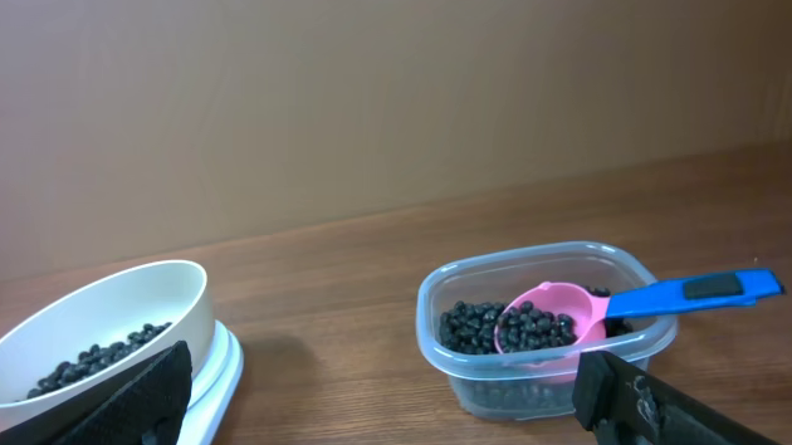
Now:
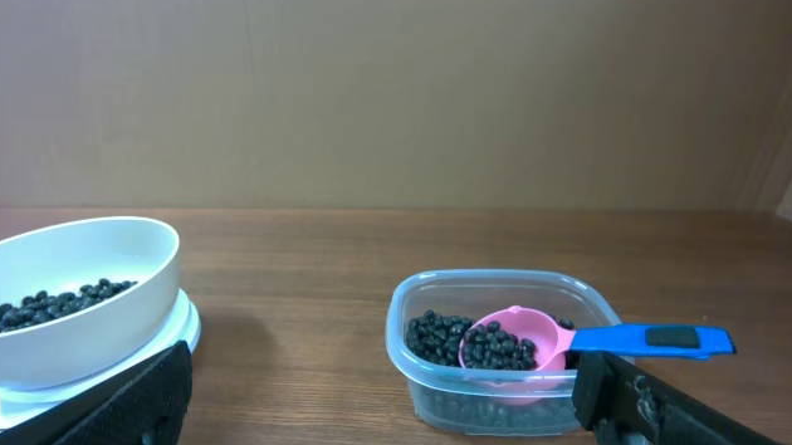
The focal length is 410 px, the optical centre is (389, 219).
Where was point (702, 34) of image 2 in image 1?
out of view
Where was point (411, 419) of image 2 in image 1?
[459, 413]
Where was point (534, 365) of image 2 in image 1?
[574, 339]
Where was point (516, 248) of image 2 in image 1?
[542, 223]
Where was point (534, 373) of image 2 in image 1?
[574, 348]
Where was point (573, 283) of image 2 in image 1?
[601, 248]
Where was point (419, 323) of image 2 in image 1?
[450, 316]
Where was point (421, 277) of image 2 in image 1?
[443, 270]
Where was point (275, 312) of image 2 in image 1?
[312, 328]
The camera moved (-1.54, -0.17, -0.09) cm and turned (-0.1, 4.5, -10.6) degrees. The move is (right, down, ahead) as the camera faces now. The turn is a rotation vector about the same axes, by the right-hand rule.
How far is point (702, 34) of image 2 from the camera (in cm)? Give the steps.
Match in image 1: out of view, so can't triangulate
Estimated depth ≈ 51.5 cm
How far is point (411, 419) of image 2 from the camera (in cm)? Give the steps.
Match in image 1: (459, 413)
Lens distortion: small
Corrected for the turn = (459, 413) rotated by (0.1, -4.5, 10.6) degrees = (390, 417)
Parallax in x = 390 - 411 = -21 px
Pixels from centre = 390 - 389 = 1 px
Depth = (focal length * move right - pixels from centre * move ahead) / parallax = (410 * (-1.54) - 1 * (-0.09)) / (-21) = (-631.4 - (-0.09)) / (-21) = -631.31 / (-21) = 30.1 cm
